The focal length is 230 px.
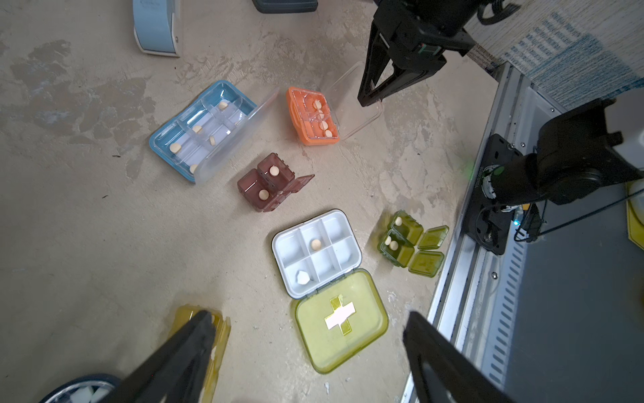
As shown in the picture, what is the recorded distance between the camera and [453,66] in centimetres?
43.7

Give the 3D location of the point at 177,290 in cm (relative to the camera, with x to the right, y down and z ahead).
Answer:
(-12.5, 8.3, 21.1)

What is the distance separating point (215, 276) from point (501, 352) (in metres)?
0.374

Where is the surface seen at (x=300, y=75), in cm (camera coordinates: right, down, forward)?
(-1.5, -16.3, 32.5)

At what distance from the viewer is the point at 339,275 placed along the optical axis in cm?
24.7

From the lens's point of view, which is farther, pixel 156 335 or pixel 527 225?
pixel 527 225

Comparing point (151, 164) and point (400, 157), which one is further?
point (400, 157)

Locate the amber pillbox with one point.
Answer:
(220, 332)

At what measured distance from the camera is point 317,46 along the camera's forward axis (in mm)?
350

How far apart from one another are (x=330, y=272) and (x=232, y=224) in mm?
116

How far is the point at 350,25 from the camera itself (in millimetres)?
384

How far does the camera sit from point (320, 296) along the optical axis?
24.5 centimetres

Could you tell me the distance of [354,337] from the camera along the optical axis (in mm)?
244

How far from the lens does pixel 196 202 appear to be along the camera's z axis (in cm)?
23.8

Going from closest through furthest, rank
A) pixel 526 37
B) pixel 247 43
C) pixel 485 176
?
pixel 247 43 → pixel 485 176 → pixel 526 37

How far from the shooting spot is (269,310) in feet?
0.750

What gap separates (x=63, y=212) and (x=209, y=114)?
158 mm

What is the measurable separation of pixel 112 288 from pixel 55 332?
0.045 metres
